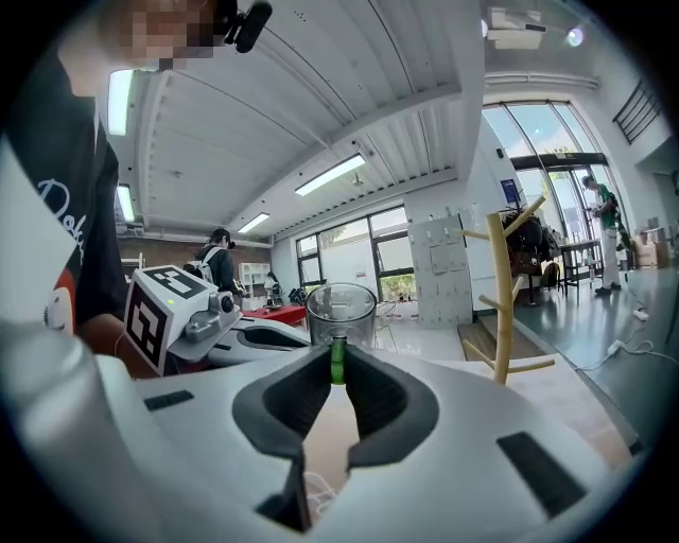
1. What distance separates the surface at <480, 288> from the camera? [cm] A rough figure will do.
Approx. 195 centimetres
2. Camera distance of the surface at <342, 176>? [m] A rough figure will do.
Approx. 2.67 metres
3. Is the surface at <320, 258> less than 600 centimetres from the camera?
Yes
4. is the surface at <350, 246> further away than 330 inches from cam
No
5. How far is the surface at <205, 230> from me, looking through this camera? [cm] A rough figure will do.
Approx. 358 centimetres
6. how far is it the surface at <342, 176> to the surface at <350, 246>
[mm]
Approx. 1791 millimetres
